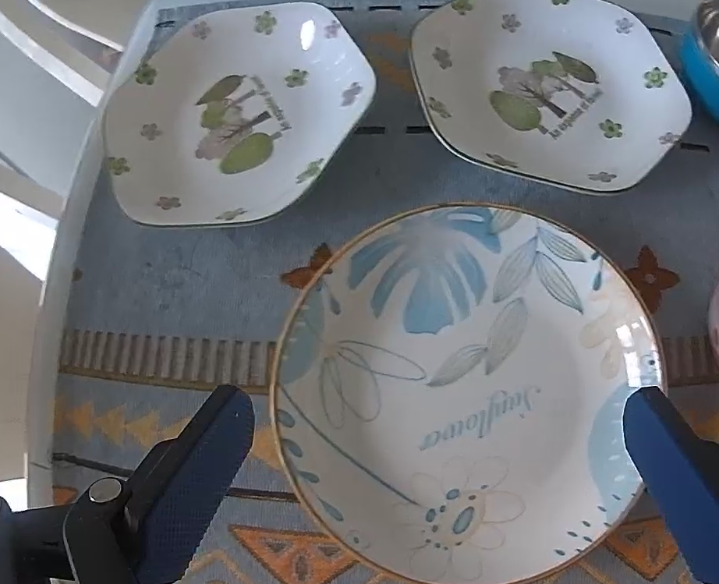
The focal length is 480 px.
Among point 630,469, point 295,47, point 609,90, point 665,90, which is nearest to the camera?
point 630,469

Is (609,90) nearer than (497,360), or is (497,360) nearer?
(497,360)

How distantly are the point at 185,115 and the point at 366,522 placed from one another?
291 millimetres

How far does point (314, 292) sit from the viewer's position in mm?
244

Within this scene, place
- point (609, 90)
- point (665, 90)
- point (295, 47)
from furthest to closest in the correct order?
1. point (295, 47)
2. point (609, 90)
3. point (665, 90)

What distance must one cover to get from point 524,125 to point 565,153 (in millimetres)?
34

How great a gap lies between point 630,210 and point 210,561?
337 mm

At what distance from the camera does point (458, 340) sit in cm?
25.1

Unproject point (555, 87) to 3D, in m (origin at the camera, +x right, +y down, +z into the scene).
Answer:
(0.133, -0.142, 0.291)

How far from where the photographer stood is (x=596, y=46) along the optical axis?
29.4 centimetres

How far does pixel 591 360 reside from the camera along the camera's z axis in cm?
23.6

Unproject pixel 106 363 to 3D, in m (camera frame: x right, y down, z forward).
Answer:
(-0.165, 0.048, 0.278)

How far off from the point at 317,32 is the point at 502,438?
0.292 m

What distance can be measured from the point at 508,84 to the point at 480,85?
2.0 centimetres

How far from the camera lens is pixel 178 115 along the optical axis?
0.320 meters

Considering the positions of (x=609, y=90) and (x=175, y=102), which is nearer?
(x=609, y=90)

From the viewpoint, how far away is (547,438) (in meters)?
0.231

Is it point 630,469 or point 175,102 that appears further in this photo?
point 175,102

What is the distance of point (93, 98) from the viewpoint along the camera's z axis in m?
0.433

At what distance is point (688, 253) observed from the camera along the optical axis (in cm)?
25.5

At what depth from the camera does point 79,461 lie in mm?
262

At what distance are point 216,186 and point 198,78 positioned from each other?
0.335 feet

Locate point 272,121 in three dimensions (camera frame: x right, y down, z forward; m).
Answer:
(-0.062, -0.114, 0.307)
